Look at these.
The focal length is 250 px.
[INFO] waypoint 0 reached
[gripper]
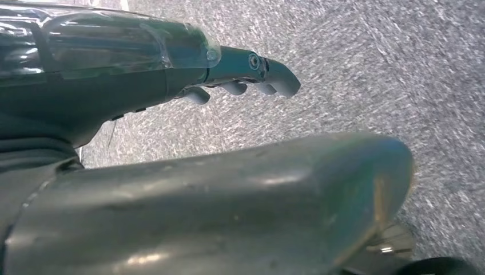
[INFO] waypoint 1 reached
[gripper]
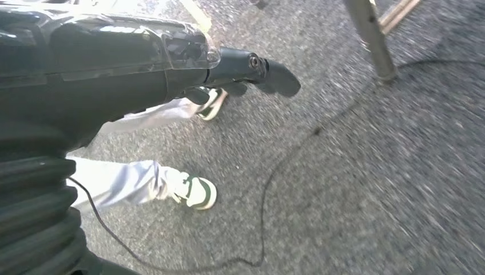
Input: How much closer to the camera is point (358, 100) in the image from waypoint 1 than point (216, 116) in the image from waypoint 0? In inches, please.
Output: 2.9
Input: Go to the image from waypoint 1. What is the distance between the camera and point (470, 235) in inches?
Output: 7.0
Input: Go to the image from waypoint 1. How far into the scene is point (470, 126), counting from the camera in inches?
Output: 7.5
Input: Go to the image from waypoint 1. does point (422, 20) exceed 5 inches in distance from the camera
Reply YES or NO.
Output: YES
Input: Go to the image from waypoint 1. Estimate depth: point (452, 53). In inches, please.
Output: 8.2
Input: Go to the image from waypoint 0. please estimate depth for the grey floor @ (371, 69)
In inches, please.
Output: 8.8
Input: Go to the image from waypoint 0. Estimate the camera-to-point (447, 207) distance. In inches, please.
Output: 7.6
